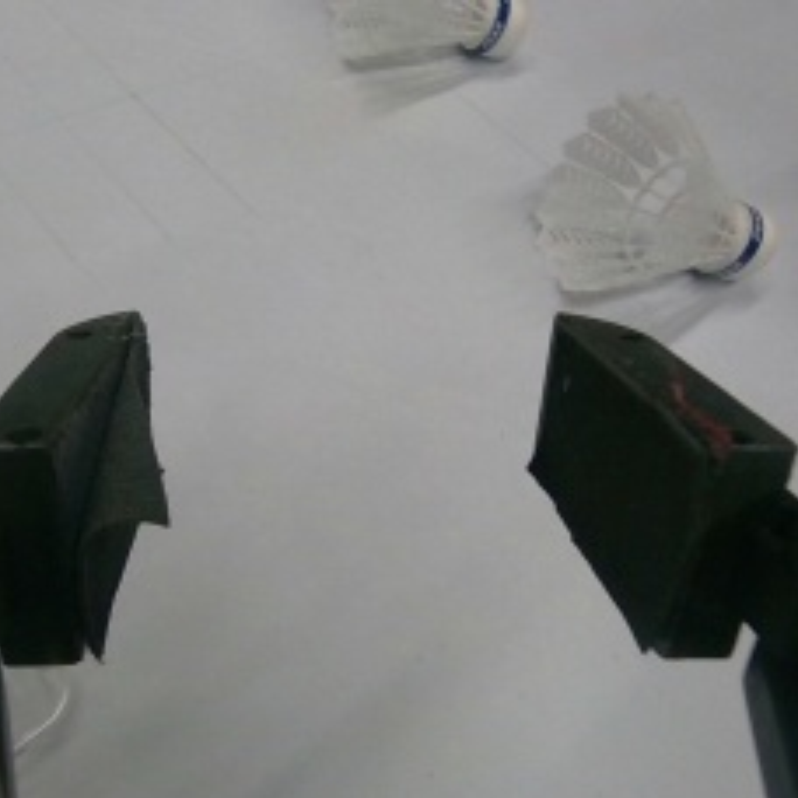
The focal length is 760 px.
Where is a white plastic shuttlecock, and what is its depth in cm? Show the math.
Location: (638, 218)
Endpoints: (644, 97), (660, 275)
Span in pixels = sqrt((660 - 644)^2 + (275 - 97)^2) = 179 px
True span ≈ 6.0 cm
Depth = focal length * true span / span in pixels = 760 * 6.0 / 179 = 25.5 cm
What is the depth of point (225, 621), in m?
0.18
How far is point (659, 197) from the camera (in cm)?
27.0
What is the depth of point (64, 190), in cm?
24.5
